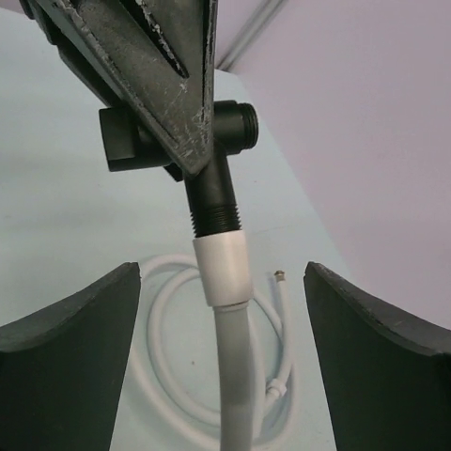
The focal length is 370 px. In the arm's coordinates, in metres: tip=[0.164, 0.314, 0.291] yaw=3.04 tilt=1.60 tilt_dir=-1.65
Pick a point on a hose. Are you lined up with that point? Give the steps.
Hose: pixel (283, 384)
Where the gripper would land if lowered vertically: (221, 269)
Gap right in the picture ≈ 0.273 m
Gap up in the picture ≈ 0.075 m, after correcting for the viewing angle (in raw pixels, the point is below the landing spot)
Picture right, in the arm's axes = (cos(yaw), sin(yaw)) = (cos(3.04), sin(3.04)) = (-0.995, 0.101)
Picture up, in the arm's axes = (-sin(yaw), cos(yaw)) = (-0.101, -0.995)
Move = gap right * picture right + gap up * picture up = 0.273 * (-0.995, 0.101) + 0.075 * (-0.101, -0.995) = (-0.279, -0.047) m
Goal = tip + move = (0.164, 0.314) + (-0.279, -0.047) = (-0.115, 0.267) m
Length of the move = sqrt((-0.279)^2 + (-0.047)^2) = 0.283 m
Lined up (within 0.02 m)? 0.283 >= 0.02, so no
